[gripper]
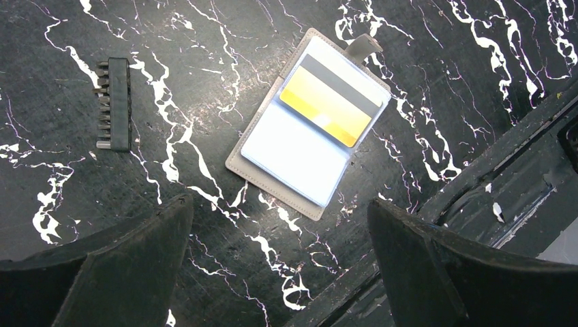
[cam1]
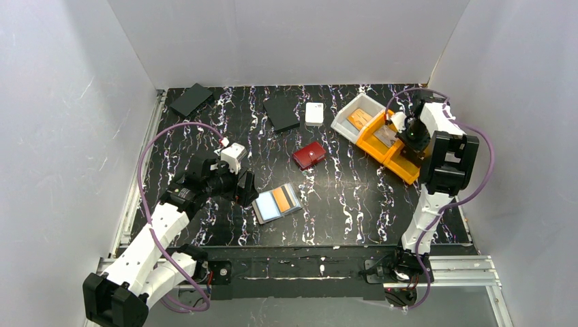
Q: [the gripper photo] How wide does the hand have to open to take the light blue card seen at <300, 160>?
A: 5.8cm
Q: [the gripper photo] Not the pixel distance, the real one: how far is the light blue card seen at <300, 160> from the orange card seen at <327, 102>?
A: 6.1cm
